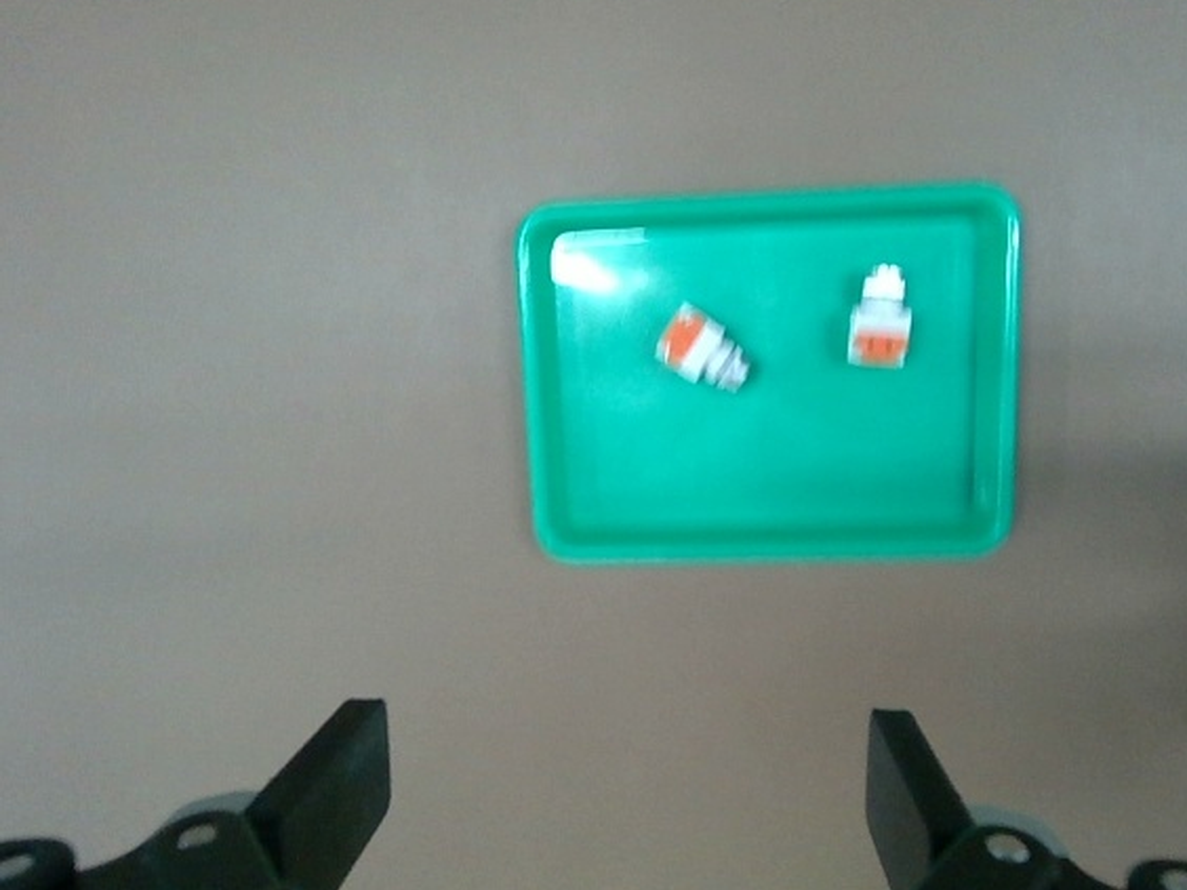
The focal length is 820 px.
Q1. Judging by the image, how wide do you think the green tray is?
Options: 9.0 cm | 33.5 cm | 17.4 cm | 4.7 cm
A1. 33.5 cm

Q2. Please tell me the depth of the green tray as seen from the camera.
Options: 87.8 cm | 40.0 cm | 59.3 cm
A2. 59.3 cm

